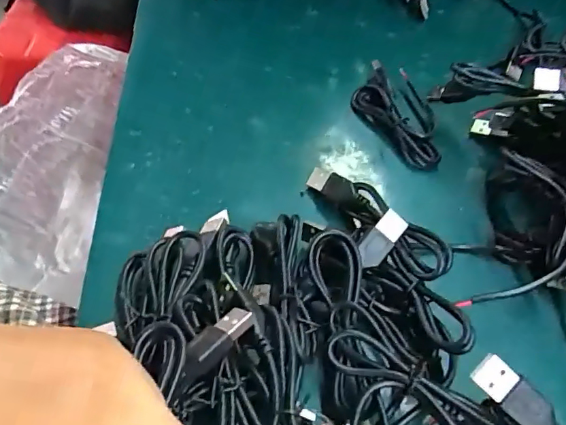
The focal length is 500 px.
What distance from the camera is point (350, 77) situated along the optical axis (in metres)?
0.36

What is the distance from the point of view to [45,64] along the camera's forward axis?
0.53m

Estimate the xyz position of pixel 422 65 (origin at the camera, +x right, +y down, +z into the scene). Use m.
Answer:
(0.109, -0.115, 0.388)

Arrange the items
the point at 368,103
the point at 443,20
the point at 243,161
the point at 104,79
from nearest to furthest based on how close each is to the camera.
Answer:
the point at 243,161
the point at 368,103
the point at 443,20
the point at 104,79

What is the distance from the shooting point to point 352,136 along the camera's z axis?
319 mm

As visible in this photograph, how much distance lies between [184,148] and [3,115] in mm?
333

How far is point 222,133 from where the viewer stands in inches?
12.43

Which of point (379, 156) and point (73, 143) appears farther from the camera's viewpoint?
point (73, 143)

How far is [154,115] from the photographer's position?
31.8 cm

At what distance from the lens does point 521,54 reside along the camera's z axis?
14.32 inches

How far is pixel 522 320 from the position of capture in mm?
238

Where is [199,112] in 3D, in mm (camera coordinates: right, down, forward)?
(-54, -65, 325)

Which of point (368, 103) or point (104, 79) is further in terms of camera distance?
point (104, 79)

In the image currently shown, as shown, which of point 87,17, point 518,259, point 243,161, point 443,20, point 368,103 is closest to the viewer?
point 518,259

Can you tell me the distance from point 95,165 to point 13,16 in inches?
16.07

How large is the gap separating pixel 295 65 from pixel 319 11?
81 mm

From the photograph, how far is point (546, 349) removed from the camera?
23.4cm

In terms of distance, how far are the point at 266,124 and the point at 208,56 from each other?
0.09m

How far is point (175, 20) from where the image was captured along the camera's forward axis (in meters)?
0.40

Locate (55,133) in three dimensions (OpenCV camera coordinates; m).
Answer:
(-0.266, -0.092, 0.581)

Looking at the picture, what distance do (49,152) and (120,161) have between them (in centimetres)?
36.2

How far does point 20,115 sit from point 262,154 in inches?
14.79

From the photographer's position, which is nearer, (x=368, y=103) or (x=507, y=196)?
(x=507, y=196)
